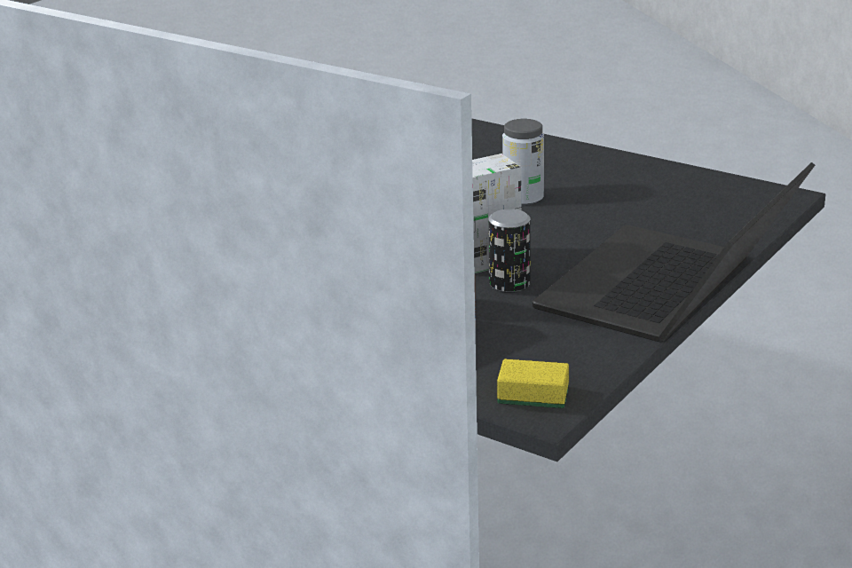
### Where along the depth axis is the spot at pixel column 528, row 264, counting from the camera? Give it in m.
approx. 2.32 metres

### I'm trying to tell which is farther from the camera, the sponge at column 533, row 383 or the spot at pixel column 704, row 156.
the spot at pixel column 704, row 156

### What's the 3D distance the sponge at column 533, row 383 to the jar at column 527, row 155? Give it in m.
approx. 0.68 metres

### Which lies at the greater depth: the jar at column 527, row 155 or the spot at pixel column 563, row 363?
the jar at column 527, row 155

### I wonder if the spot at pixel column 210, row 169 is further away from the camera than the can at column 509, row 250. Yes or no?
no

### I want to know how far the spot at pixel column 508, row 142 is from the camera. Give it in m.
approx. 2.58 metres

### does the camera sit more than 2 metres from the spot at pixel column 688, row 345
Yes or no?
yes

